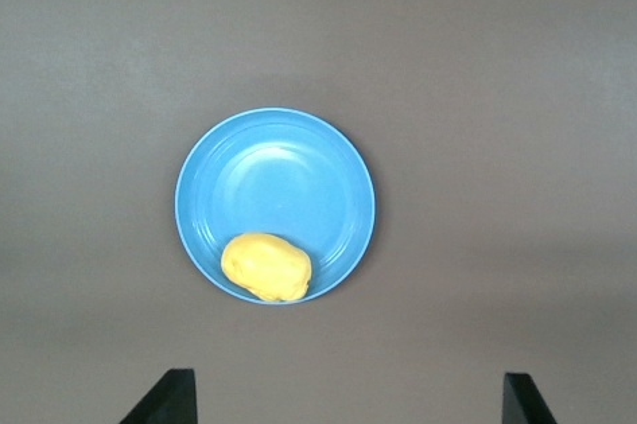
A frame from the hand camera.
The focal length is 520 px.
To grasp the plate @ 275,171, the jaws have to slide left.
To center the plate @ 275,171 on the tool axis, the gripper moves 10 cm to the left and 4 cm up.
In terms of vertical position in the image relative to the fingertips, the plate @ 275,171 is further up.
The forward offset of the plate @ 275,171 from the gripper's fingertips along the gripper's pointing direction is 38 cm.
